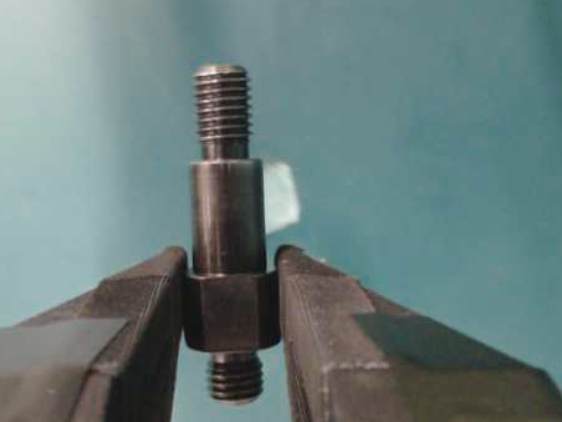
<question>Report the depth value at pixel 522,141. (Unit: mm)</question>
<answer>195</answer>
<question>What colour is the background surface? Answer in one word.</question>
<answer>Teal</answer>
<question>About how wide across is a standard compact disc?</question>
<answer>About 12 centimetres</answer>
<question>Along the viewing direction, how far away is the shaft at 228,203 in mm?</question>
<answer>143</answer>
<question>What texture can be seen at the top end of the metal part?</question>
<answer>It has ridged screw threads running around it.</answer>
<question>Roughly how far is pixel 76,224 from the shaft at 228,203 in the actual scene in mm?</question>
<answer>69</answer>
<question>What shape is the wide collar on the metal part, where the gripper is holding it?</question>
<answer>Hexagonal, like a nut</answer>
